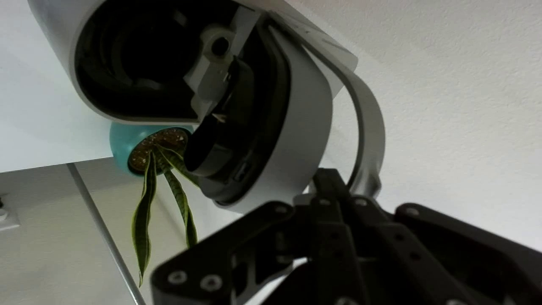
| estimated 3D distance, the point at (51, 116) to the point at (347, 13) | 559 mm |
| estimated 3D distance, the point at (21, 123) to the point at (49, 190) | 739 mm |
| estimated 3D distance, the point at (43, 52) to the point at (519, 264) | 531 mm |
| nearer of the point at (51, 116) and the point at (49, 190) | the point at (51, 116) |
